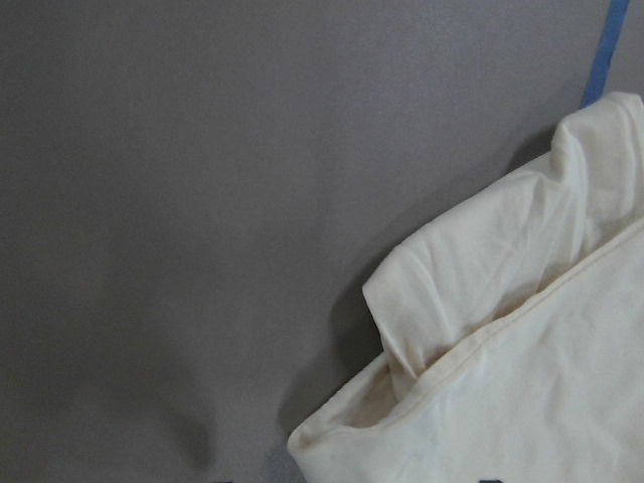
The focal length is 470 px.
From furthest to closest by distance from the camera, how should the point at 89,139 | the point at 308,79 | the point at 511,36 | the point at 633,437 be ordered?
the point at 633,437, the point at 511,36, the point at 308,79, the point at 89,139

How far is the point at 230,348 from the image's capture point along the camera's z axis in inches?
6.23

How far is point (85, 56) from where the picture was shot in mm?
144

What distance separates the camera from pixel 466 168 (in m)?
0.19

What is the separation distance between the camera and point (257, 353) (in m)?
0.16

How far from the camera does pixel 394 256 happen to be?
16.8 centimetres

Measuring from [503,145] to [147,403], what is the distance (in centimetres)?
16.5

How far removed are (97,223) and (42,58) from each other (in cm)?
5.2

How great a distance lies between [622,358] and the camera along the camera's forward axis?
0.21 metres

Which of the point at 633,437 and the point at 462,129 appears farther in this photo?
the point at 633,437

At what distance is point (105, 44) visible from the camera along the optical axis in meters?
0.15

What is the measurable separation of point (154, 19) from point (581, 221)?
7.18 inches

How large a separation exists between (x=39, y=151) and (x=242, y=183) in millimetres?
61

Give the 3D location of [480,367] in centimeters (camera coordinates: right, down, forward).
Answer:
(6.2, 4.8, 18.3)

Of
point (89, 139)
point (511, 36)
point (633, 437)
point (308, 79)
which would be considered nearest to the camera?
point (89, 139)

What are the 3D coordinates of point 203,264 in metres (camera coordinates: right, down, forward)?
(-0.039, 0.007, 0.155)

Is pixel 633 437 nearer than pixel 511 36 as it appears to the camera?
No

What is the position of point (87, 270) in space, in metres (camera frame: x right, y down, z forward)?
(-0.073, 0.008, 0.144)

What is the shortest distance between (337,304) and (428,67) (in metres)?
0.10

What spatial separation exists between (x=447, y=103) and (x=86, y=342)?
0.502 feet

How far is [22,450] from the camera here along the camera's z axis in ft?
0.46

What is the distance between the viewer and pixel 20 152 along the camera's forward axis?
139 mm

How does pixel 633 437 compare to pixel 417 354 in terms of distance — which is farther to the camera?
pixel 633 437
